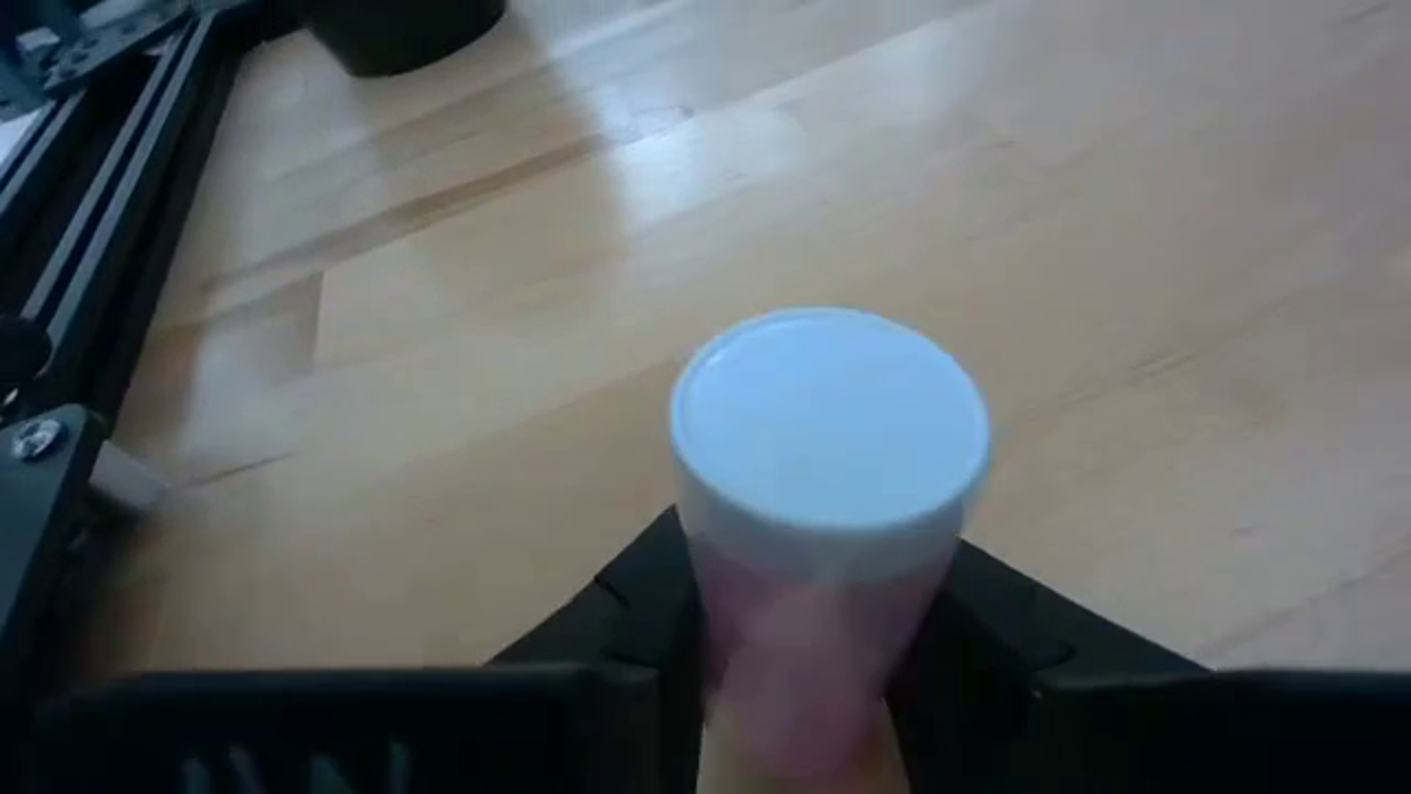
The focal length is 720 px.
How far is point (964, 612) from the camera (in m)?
0.07
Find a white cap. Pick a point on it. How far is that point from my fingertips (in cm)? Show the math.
Where the fingertips would meet: at (778, 528), depth ≈ 11.0 cm
White cap: at (830, 417), depth ≈ 6.3 cm
Forward = object depth - fingertip depth = 6.3 - 11.0 = -4.7 cm
Right of the fingertips ≈ 0.0 cm
Down from the fingertips ≈ -1.8 cm
Straight-line distance = sqrt(forward^2 + right^2 + down^2) = sqrt((-4.7)^2 + 0.0^2 + (-1.8)^2) = 5.0 cm
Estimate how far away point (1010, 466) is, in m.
0.12
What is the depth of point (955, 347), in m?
0.14
